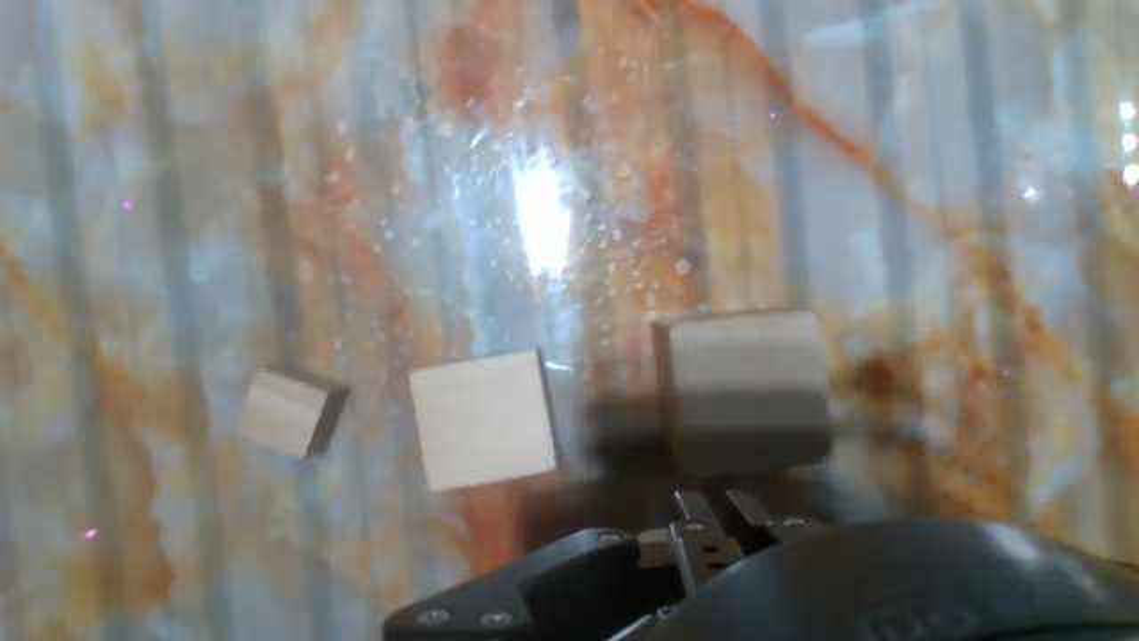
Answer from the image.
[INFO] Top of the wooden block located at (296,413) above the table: 3 cm
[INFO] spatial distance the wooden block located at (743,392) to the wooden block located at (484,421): 10 cm
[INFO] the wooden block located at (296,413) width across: 4 cm
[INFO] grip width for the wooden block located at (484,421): 5 cm
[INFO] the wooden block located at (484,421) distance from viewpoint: 31 cm
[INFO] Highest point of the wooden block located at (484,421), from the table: 5 cm
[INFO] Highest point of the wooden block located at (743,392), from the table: 6 cm
